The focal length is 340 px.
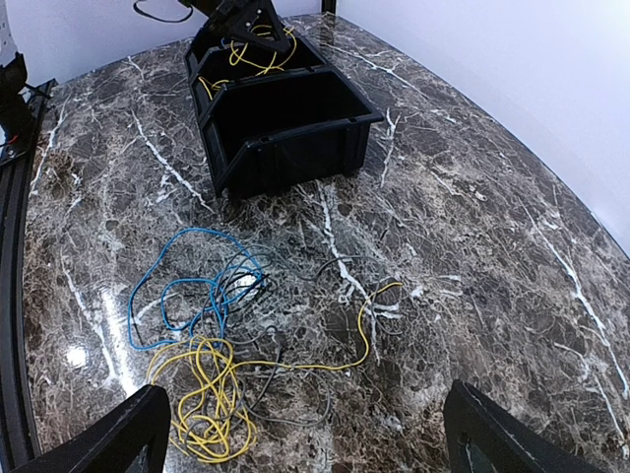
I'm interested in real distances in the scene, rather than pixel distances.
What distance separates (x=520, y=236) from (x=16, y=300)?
57.3 centimetres

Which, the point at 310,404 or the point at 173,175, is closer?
the point at 310,404

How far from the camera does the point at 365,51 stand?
0.590 metres

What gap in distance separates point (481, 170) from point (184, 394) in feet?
1.383

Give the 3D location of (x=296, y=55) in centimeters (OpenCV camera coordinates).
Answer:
(-1.4, -27.1, 45.5)

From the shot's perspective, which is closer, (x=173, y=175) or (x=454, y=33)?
(x=173, y=175)

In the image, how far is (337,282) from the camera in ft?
0.990

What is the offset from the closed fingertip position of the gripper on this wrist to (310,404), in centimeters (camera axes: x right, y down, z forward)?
(0.3, 7.7, 14.5)

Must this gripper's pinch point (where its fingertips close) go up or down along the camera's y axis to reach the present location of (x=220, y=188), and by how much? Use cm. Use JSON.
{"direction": "up", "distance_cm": 9.9}

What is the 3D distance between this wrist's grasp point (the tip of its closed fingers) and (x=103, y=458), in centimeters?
6.0

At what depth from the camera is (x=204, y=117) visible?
375mm

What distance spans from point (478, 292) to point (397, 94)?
0.345 m

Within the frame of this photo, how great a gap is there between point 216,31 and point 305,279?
0.307 meters

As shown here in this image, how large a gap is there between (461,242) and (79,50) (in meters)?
0.832

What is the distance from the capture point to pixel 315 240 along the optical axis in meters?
0.327

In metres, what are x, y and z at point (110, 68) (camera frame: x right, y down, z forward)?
(-0.411, -0.356, 0.569)

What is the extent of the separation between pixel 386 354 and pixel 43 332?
1.070 ft

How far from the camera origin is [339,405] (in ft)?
0.783

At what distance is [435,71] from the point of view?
0.584 m

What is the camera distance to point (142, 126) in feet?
1.436

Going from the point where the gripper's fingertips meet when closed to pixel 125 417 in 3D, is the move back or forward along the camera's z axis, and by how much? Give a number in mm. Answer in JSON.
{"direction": "back", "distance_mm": 24}

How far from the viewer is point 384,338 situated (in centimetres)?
27.1

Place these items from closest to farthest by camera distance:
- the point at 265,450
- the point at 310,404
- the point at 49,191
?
the point at 265,450, the point at 310,404, the point at 49,191

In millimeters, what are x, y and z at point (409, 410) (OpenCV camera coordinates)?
(83, 137, 235)

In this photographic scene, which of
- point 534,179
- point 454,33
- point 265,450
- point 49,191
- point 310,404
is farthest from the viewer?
point 454,33

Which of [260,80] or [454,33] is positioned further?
[454,33]

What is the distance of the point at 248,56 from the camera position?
0.436 metres
